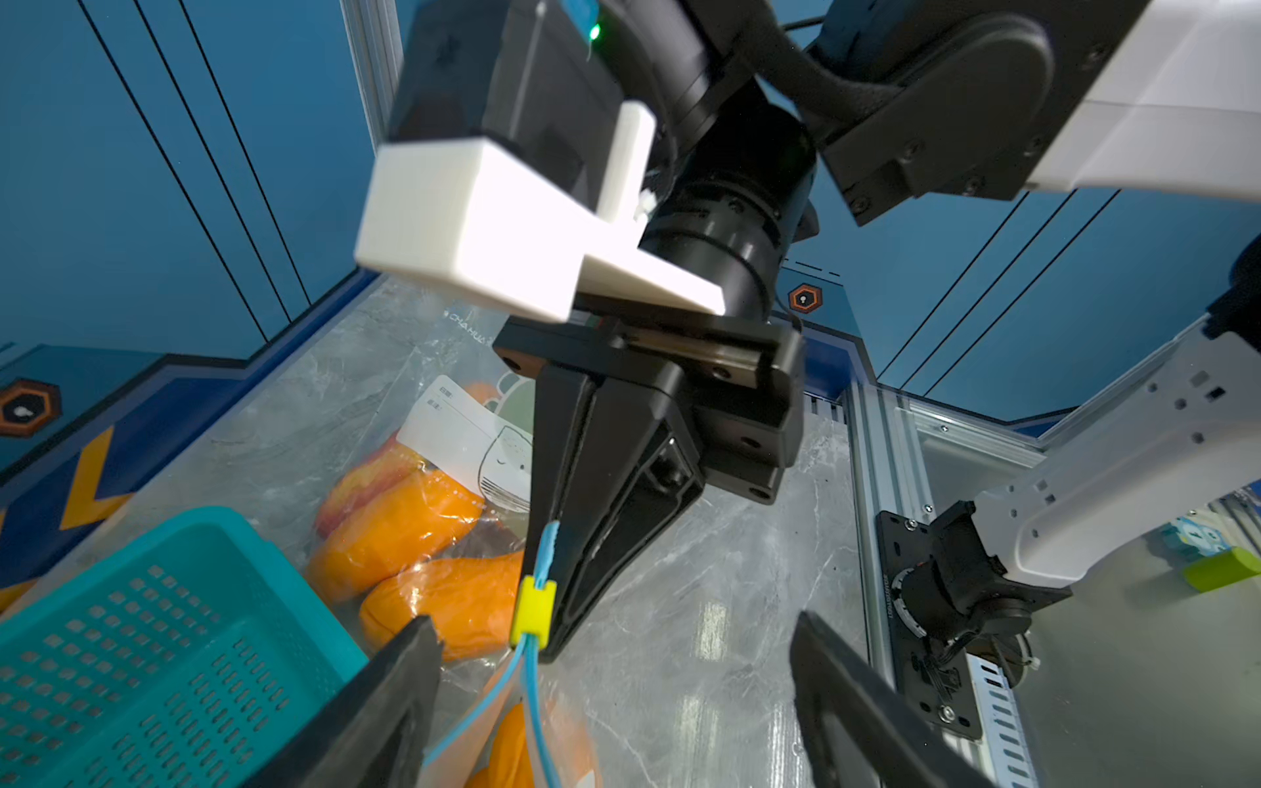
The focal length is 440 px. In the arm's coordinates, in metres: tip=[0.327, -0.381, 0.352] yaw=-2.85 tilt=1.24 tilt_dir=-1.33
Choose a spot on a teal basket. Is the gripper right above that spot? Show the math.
Teal basket: pixel (181, 658)
Where the gripper would land: (553, 781)
Offset right in the image ≈ -0.293 m
Offset up in the image ≈ 0.063 m
Image right, in the arm's axes = (cos(yaw), sin(yaw)) = (cos(-2.85), sin(-2.85)) = (-0.958, -0.287)
Image up, in the arm's axes = (-sin(yaw), cos(yaw)) = (0.287, -0.958)
Move = offset right * image right + offset up * image up = -0.293 * (-0.958, -0.287) + 0.063 * (0.287, -0.958) = (0.299, 0.024) m
New position = tip + move = (0.327, -0.381) + (0.299, 0.024) = (0.626, -0.357) m
Distance to move = sqrt(0.299^2 + 0.024^2) = 0.300 m
Lined up (within 0.02 m)? 0.300 >= 0.02, so no
